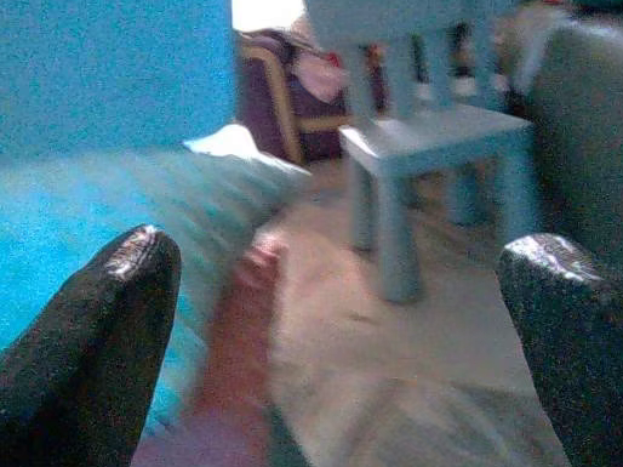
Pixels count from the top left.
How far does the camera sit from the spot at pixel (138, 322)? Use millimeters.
79 mm.
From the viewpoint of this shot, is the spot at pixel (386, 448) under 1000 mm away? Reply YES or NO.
YES
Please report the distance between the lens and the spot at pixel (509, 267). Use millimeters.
The camera is 98 mm from the spot at pixel (509, 267).
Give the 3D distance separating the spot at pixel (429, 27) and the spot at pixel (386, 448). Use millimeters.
approx 853 mm
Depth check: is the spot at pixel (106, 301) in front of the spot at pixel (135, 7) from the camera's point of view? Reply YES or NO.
YES
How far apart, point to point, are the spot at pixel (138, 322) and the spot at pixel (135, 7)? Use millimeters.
~384 mm
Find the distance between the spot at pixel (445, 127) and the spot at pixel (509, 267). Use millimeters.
Roughly 915 mm.
